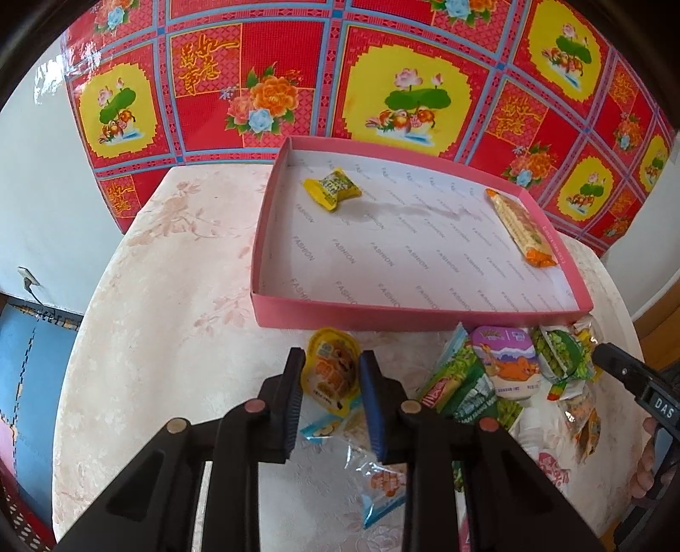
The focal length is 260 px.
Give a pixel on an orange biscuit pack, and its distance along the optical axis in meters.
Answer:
(520,225), 0.202 meters

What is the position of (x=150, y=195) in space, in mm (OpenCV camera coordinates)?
(-218, -115, 247)

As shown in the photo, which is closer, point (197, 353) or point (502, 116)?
point (197, 353)

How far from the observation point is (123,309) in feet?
0.414

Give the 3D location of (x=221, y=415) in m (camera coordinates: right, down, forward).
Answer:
(-0.053, 0.062, 0.108)

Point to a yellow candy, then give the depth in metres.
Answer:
(334,187), 0.184 metres

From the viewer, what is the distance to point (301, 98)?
7.09 inches

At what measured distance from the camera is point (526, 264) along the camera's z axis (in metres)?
0.200

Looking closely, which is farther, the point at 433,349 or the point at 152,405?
the point at 433,349

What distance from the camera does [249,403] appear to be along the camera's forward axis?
0.076 m

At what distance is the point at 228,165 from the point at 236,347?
188 millimetres

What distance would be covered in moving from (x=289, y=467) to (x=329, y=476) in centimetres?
1.9

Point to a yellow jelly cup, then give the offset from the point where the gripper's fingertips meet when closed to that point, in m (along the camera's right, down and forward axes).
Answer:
[332, 368], offset (0.002, -0.001, -0.022)

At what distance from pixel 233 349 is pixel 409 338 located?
0.321ft

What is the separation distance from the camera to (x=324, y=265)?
0.165 m

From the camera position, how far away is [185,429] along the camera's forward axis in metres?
0.062

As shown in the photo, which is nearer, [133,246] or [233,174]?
[133,246]

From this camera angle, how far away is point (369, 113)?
0.192 meters

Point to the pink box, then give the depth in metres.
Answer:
(271, 309), 0.120 metres

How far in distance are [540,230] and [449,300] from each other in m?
0.168

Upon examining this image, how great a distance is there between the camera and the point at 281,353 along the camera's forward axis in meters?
0.130
